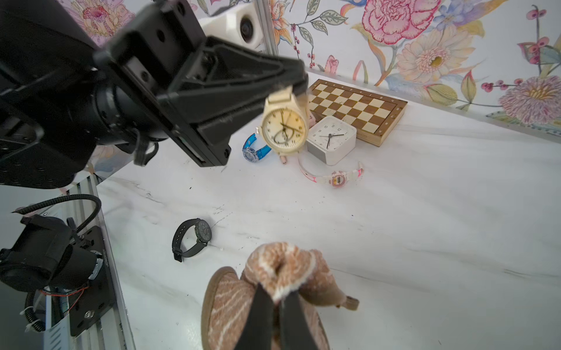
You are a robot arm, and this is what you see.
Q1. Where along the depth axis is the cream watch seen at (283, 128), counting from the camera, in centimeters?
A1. about 12.2 cm

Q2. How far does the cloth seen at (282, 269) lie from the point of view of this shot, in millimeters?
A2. about 77 mm

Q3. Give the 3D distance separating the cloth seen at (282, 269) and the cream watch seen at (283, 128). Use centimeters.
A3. about 7.5 cm

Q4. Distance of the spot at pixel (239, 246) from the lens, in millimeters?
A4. about 356 mm

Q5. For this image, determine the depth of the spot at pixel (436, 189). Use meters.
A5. about 0.338 m

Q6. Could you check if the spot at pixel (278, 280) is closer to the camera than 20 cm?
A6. yep

